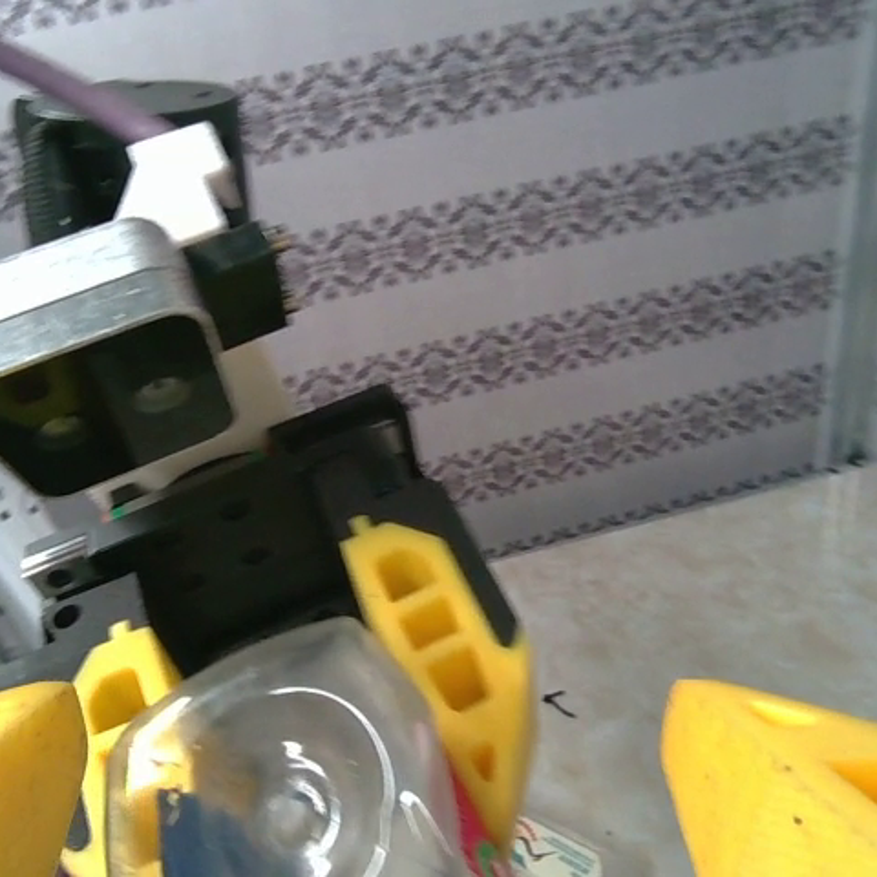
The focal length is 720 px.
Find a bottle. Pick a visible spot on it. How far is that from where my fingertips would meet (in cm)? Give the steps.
Where the fingertips would meet: at (374, 717), depth ≈ 9.3 cm
Bottle: at (287, 770), depth ≈ 9.7 cm
Forward = object depth − fingertip depth = 9.7 − 9.3 = 0.4 cm
Right of the fingertips ≈ -1.2 cm
Down from the fingertips ≈ 0.9 cm
Distance = √(forward² + right² + down²) = √(0.4² + (-1.2)² + 0.9²) = 1.6 cm
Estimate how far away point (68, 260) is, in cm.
11.1
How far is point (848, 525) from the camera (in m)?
0.72
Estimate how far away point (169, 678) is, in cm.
14.1
